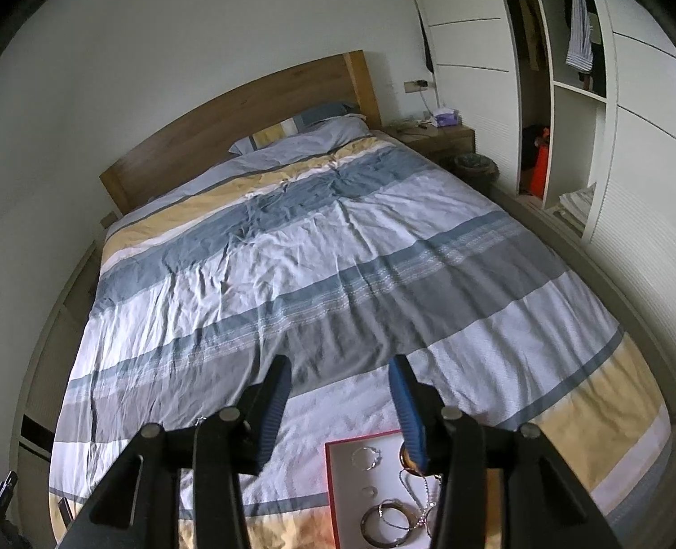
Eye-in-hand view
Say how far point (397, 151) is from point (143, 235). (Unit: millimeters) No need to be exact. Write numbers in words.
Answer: one thousand three hundred eight millimetres
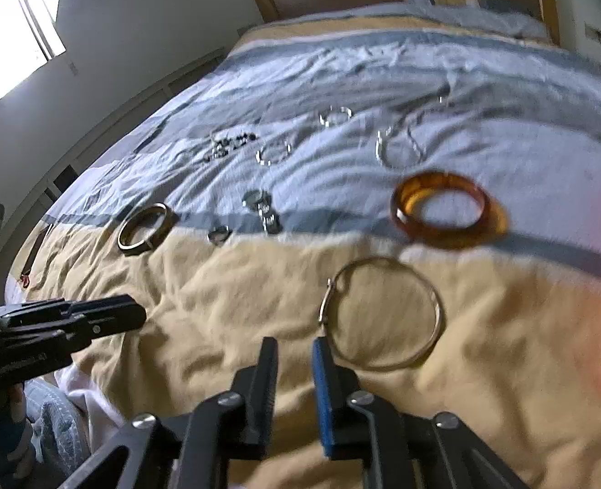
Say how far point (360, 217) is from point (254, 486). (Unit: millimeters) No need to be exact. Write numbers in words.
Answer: one hundred eighty-one millimetres
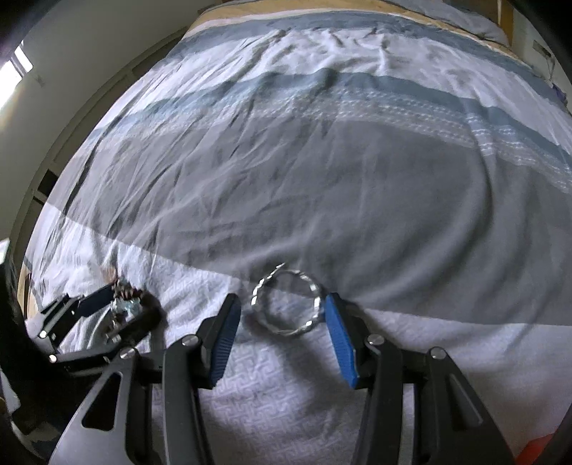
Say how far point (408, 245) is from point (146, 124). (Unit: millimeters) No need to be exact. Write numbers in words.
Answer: three hundred ninety-eight millimetres
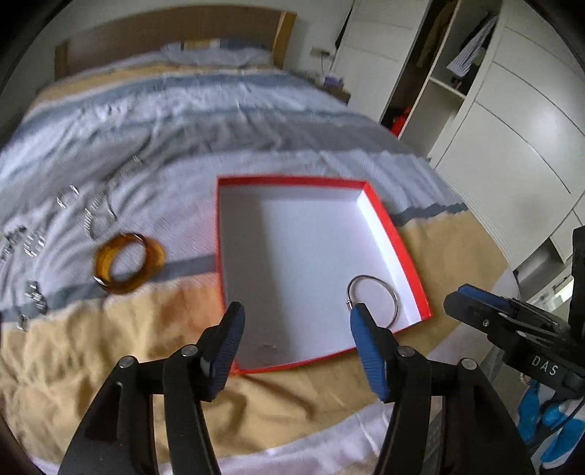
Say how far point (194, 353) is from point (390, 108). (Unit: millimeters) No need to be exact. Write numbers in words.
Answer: one thousand seven hundred forty-three millimetres
